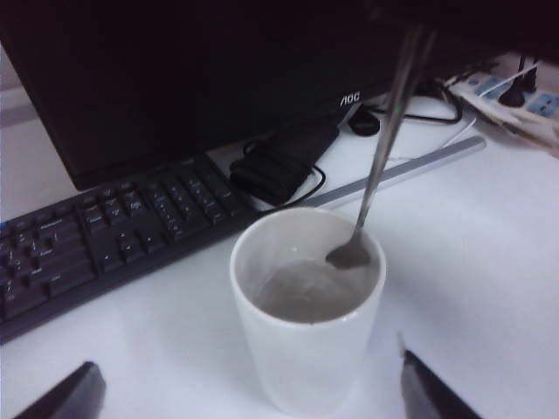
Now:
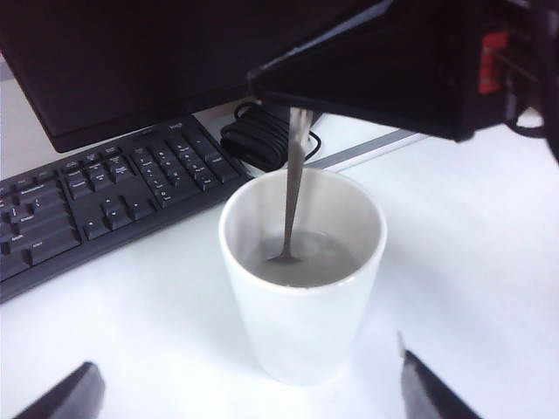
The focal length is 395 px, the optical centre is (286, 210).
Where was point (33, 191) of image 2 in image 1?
[52, 226]
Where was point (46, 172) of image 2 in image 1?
[65, 207]
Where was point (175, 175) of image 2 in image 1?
[187, 209]
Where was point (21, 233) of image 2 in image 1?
[40, 267]
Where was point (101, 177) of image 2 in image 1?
[117, 212]
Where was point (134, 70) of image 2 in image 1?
[151, 114]
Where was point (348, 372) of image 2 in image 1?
[354, 404]
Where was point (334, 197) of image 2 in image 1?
[337, 234]
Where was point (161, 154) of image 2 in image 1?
[173, 190]
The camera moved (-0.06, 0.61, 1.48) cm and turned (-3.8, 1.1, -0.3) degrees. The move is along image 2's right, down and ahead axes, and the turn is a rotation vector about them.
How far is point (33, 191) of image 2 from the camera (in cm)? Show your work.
Match in image 1: (52, 226)
Lens distortion: small
With the camera's turn undone = (52, 226) rotated by (3.8, -1.1, 0.3) degrees = (42, 199)
Parallax in x = 42 - 33 = 9 px, too small to triangulate
Depth ~ 36.9 cm
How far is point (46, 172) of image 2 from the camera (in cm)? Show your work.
Match in image 1: (65, 207)
Lens distortion: small
With the camera's turn undone = (65, 207) rotated by (3.8, -1.1, 0.3) degrees = (54, 179)
Parallax in x = 54 - 46 = 8 px, too small to triangulate
Depth ~ 38.8 cm
